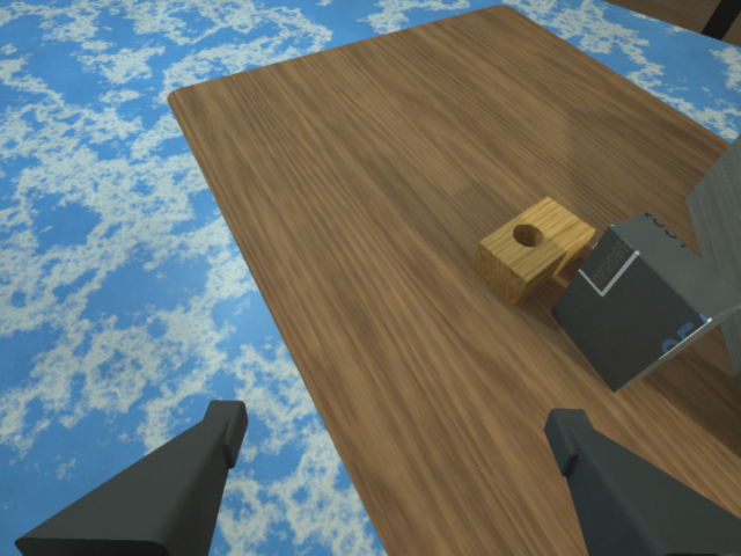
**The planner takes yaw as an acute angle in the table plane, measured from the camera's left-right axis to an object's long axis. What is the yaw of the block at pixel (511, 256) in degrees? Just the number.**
38

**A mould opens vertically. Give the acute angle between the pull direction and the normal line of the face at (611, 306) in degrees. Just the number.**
90

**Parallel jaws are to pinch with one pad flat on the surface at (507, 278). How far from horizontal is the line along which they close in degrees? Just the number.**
0

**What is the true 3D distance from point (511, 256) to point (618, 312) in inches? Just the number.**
2.7

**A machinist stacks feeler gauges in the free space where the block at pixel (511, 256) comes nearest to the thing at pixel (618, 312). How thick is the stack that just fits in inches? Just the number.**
0.7

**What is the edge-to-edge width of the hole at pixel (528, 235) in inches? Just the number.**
0.8

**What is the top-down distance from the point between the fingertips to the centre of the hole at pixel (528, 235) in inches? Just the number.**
6.7

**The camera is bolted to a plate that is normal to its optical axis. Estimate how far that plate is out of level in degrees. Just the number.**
35

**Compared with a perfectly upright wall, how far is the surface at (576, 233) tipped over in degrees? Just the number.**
90

